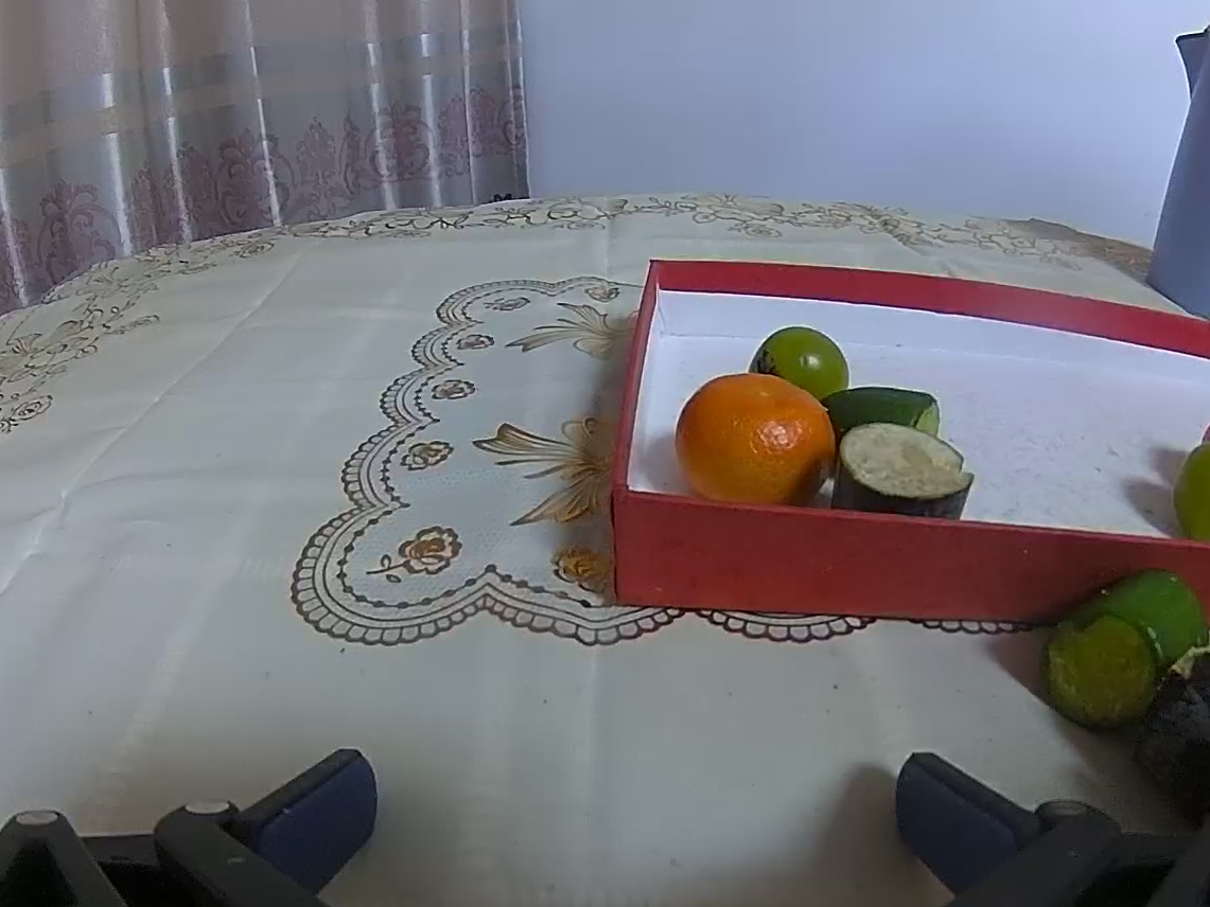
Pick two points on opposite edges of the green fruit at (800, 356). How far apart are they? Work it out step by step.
True size ≈ 3.0 cm
Opposite edges: (764, 341), (849, 377)
Apparent size = √((849 − 764)² + (377 − 341)²) = 92 px
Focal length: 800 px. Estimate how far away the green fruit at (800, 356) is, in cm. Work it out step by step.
Distance from the camera = focal length × true size ÷ apparent size = 800 × 3.0 ÷ 92 = 26.1 cm
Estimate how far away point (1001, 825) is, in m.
0.097
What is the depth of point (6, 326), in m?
0.426
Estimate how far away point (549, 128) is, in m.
1.117
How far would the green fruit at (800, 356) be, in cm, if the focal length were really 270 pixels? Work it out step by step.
Distance from the camera = focal length × true size ÷ apparent size = 270 × 3.0 ÷ 92 = 8.8 cm
